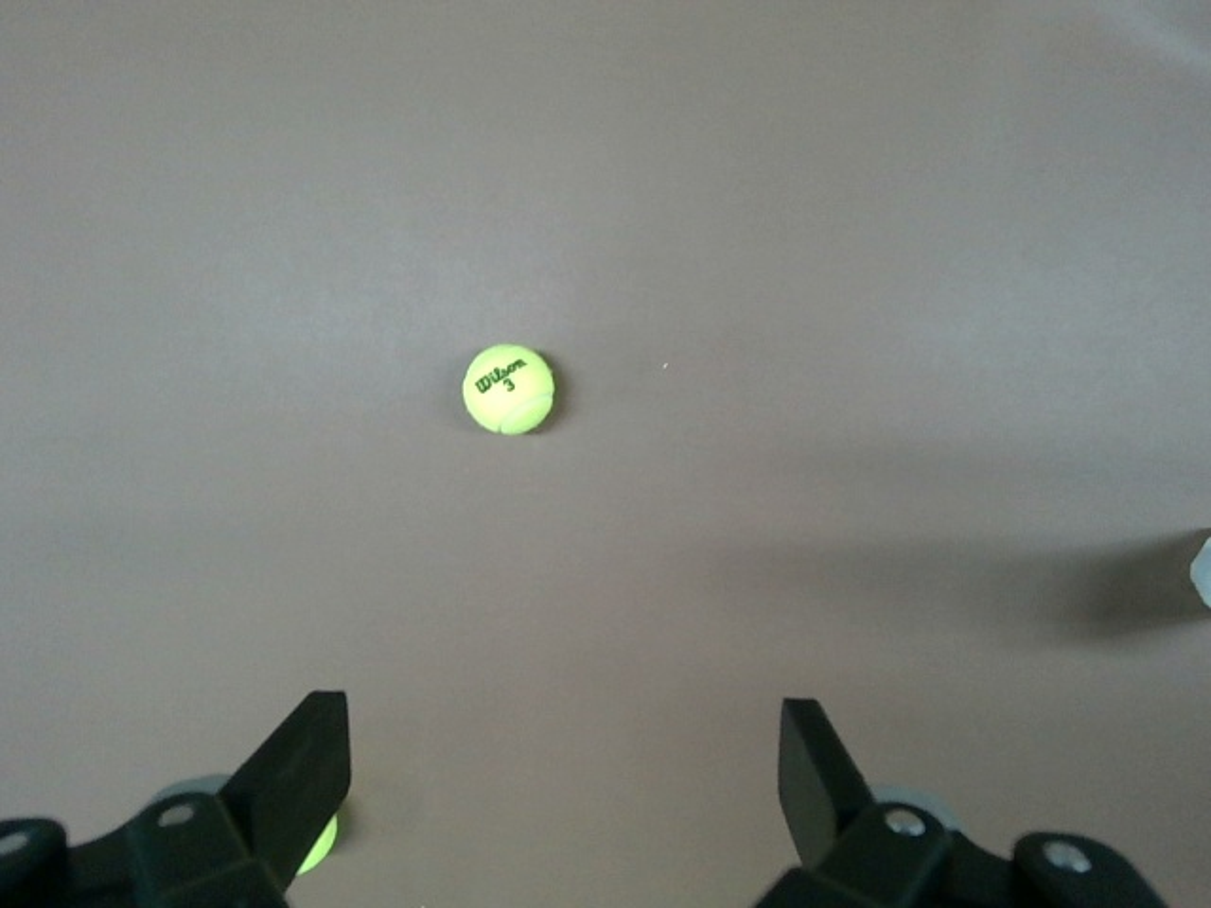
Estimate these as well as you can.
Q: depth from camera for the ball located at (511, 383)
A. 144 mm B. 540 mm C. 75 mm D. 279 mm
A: B.
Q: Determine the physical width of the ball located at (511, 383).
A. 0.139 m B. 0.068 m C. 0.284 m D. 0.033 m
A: B.
